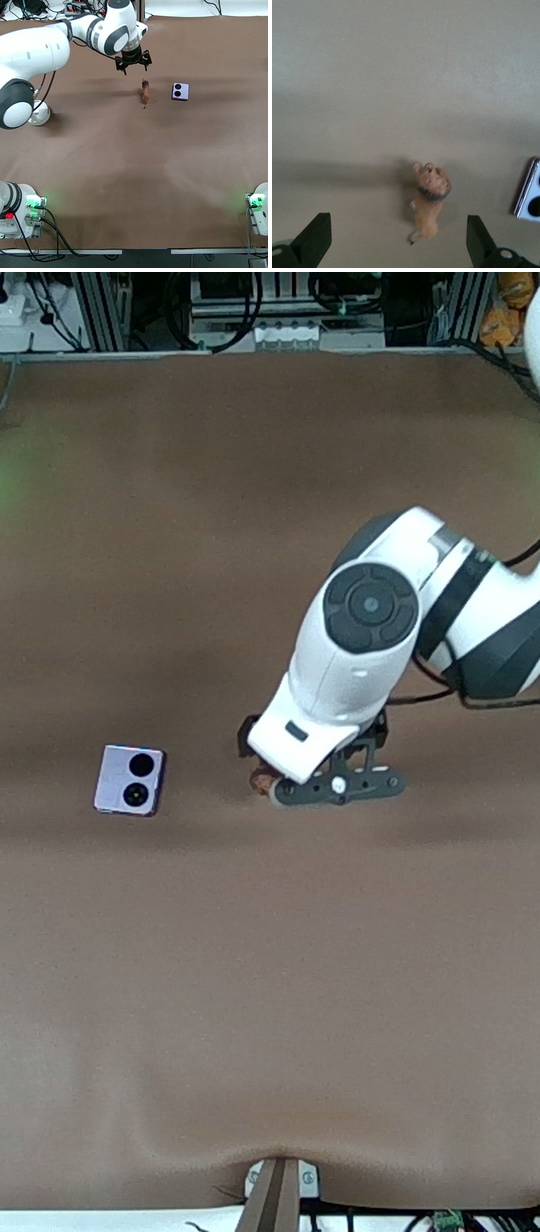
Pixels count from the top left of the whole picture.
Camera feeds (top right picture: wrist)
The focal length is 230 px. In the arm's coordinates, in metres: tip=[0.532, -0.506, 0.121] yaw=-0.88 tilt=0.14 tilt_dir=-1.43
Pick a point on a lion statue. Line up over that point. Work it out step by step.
Lion statue: pixel (430, 205)
Going straight down, the gripper lands at: (393, 175)
Gap right in the picture ~ 0.036 m
Gap up in the picture ~ -0.017 m
Picture right, in the arm's axes = (cos(yaw), sin(yaw)) = (cos(-0.88), sin(-0.88)) = (0.637, -0.771)
Picture up, in the arm's axes = (-sin(yaw), cos(yaw)) = (0.771, 0.637)
Move = gap right * picture right + gap up * picture up = 0.036 * (0.637, -0.771) + (-0.017) * (0.771, 0.637) = (0.010, -0.039) m
New position = tip + move = (0.532, -0.506) + (0.010, -0.039) = (0.542, -0.545) m
Distance to move = sqrt(0.010**2 + (-0.039)**2) = 0.040 m
Lined up already (within 0.02 m)? 0.040 >= 0.02, so no
